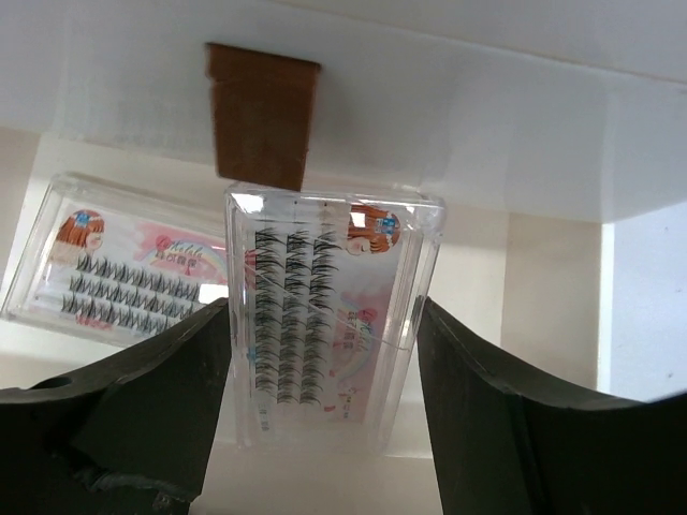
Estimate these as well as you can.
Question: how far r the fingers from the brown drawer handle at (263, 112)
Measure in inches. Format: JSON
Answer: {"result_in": 3.2}

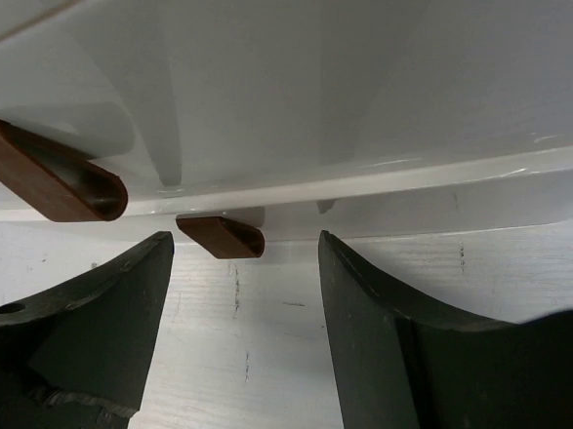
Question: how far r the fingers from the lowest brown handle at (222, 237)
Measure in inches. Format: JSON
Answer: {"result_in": 0.4}

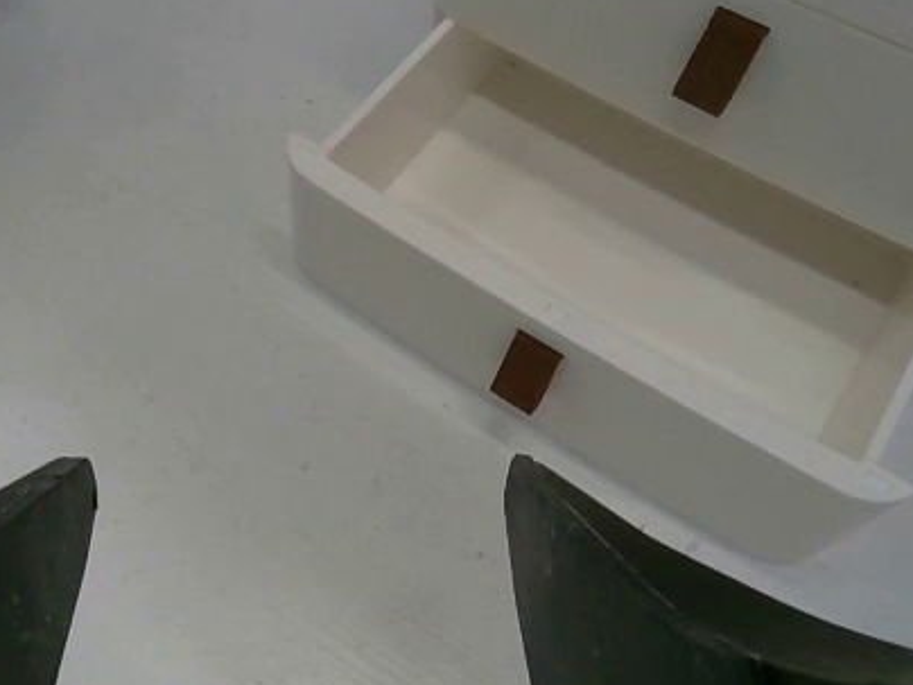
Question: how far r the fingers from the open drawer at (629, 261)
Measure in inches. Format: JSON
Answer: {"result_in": 12.7}

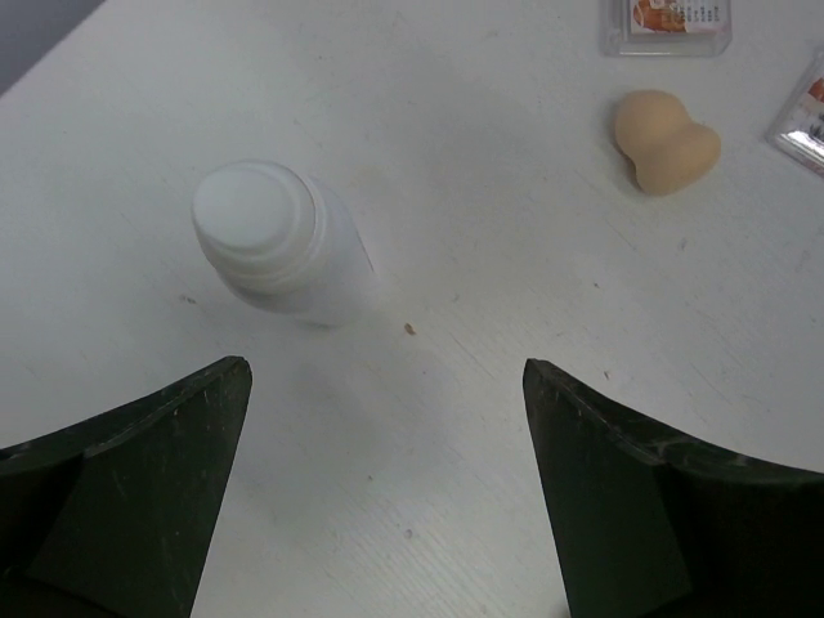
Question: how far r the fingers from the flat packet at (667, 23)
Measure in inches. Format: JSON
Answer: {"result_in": 9.9}

